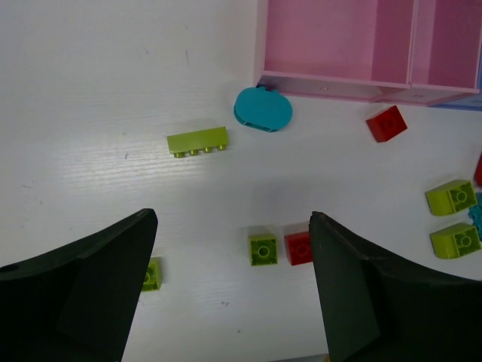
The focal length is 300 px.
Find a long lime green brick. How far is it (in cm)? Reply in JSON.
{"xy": [191, 142], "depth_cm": 31.5}
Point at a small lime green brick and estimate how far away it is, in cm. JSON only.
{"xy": [454, 241], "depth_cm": 36.0}
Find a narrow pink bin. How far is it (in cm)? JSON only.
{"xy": [343, 49], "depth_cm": 35.3}
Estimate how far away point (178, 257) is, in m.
0.353
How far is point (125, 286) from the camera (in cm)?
11.2
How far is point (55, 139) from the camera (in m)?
0.331
